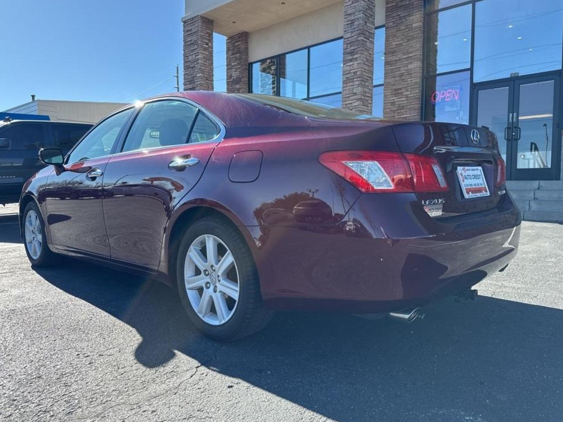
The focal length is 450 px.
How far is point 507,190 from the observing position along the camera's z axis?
3.05 metres

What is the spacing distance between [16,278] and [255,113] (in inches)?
122

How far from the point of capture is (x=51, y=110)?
31034mm

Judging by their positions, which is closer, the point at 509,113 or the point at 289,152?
the point at 289,152

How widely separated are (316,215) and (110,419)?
1.25 m

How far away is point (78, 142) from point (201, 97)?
1.94m

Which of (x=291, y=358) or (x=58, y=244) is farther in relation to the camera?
(x=58, y=244)

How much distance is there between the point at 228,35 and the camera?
49.7ft

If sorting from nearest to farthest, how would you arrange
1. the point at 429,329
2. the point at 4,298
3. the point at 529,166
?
the point at 429,329
the point at 4,298
the point at 529,166

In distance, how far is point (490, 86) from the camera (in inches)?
408

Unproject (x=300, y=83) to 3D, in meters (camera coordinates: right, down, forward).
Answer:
(0.60, -3.99, 13.94)

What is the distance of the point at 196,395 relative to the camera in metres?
2.08

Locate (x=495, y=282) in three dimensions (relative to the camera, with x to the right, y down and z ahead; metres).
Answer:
(1.90, 0.64, 3.98)

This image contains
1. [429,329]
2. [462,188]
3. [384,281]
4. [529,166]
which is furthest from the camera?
[529,166]

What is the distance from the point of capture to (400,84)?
36.8ft

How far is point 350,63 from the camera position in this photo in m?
10.1

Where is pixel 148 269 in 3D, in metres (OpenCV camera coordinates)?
(-0.91, 0.40, 3.06)

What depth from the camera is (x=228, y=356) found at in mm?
2485

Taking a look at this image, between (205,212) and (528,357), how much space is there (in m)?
1.99

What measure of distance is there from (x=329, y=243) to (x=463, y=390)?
36.9 inches

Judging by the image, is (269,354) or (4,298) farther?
(4,298)

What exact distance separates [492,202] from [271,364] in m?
1.58

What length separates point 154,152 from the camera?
3.07 m
